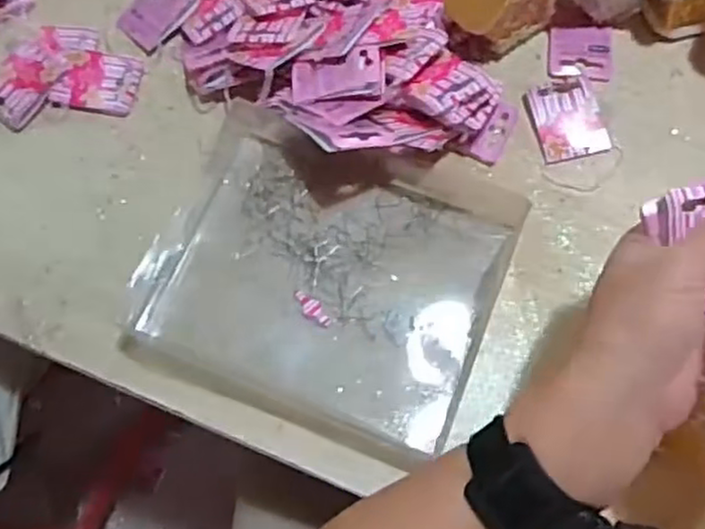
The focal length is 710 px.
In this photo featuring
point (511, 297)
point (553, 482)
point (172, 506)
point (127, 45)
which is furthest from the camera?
point (172, 506)

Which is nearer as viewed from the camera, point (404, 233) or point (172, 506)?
point (404, 233)

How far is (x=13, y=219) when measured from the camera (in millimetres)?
509

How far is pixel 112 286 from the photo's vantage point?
0.484 m

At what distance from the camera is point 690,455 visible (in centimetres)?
40.3

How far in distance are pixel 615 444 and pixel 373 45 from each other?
298 millimetres

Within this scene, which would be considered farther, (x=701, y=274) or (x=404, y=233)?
(x=404, y=233)

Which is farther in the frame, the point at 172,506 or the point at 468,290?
the point at 172,506

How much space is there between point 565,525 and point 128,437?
915 mm

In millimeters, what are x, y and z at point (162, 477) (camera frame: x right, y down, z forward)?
(-303, 340, 1149)

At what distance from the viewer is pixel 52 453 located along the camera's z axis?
3.276 feet

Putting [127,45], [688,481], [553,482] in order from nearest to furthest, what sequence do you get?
[553,482], [688,481], [127,45]

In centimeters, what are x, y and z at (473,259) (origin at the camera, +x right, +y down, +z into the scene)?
(7.9, -0.3, 46.3)

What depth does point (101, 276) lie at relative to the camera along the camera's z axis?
0.487 metres

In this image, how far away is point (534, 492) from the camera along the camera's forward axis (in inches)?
11.95

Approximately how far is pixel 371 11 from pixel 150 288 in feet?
0.787

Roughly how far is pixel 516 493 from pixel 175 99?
367 millimetres

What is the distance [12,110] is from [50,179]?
62 millimetres

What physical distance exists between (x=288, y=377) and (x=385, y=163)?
0.521 feet

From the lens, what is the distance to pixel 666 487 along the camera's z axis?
1.333 ft

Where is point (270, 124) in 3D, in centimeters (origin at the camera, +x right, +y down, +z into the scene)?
(-5.8, -9.9, 50.5)

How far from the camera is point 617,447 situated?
304 mm

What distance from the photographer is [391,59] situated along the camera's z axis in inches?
18.63
